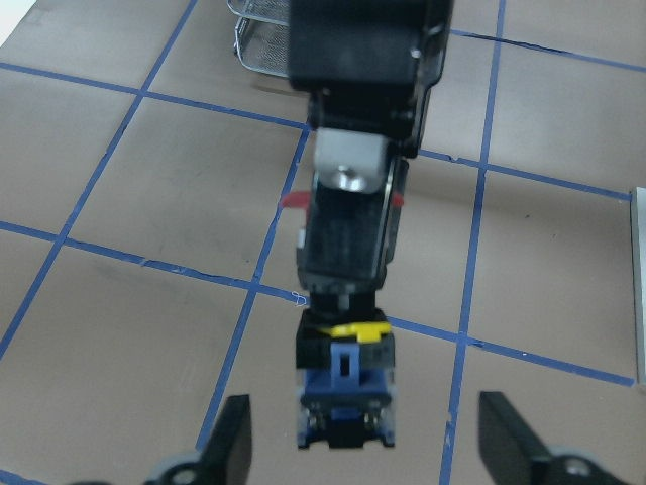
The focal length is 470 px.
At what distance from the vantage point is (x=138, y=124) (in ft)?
2.063

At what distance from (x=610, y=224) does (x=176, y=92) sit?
596mm

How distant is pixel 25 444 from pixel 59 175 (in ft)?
1.039

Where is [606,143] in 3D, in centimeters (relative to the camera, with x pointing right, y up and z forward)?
(37.8, 13.6, 63.0)

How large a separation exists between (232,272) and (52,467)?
25.6 centimetres

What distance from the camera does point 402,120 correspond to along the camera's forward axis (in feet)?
0.724

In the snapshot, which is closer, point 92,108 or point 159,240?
point 159,240

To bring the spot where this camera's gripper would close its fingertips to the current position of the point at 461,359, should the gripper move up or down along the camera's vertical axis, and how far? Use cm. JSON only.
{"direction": "down", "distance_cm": 6.6}

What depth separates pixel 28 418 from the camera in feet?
1.531

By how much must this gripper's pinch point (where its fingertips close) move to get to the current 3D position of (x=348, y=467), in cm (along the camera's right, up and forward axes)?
(1.0, -15.9, 29.4)

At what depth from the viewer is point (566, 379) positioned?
49.5 centimetres

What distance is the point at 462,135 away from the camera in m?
0.632

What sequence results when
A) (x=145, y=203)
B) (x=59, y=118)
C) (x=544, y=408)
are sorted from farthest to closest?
(x=59, y=118) > (x=145, y=203) > (x=544, y=408)

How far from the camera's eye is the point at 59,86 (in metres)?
0.655

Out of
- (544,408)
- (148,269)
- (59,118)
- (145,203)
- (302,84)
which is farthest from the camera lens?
(59,118)

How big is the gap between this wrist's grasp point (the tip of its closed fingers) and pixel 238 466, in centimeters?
4.8

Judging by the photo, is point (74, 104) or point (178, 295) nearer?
point (178, 295)

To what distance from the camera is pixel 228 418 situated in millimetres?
134

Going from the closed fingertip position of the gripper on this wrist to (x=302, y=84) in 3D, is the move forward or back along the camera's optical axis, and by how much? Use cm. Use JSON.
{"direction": "forward", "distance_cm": 4.9}

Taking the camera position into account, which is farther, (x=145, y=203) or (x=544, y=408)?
(x=145, y=203)

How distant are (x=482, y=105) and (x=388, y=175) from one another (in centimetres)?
48.7

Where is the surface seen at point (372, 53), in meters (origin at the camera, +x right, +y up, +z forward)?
(0.020, 0.080, 0.197)

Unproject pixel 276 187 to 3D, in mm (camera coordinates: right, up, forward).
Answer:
(-63, 72, 590)

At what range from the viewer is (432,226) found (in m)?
0.571

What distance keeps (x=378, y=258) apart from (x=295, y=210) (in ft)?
1.122

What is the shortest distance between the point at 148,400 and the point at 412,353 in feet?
0.911

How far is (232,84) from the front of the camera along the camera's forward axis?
0.663 meters
